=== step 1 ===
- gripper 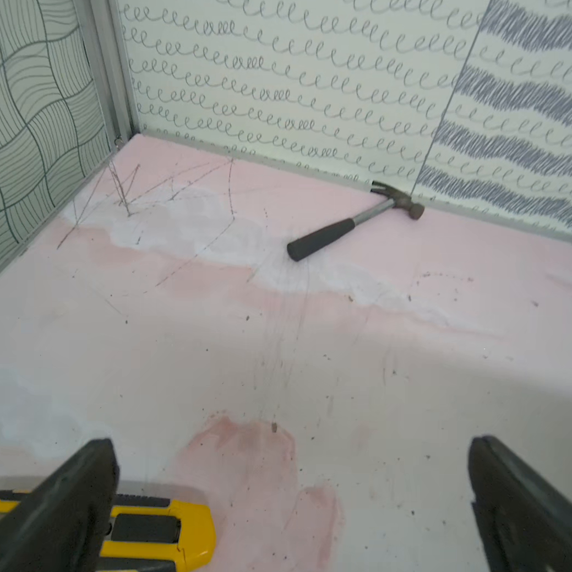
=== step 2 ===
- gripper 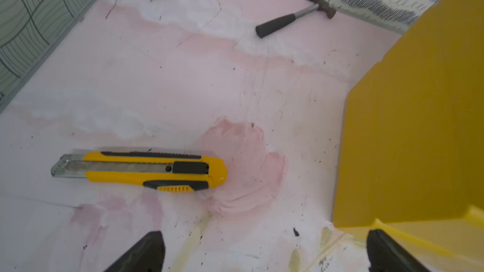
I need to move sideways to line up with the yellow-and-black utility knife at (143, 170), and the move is 12.4 centimeters to the left.
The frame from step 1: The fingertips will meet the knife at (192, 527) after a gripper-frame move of 5.5 centimeters to the left, 13.0 centimeters down and 5.5 centimeters forward.
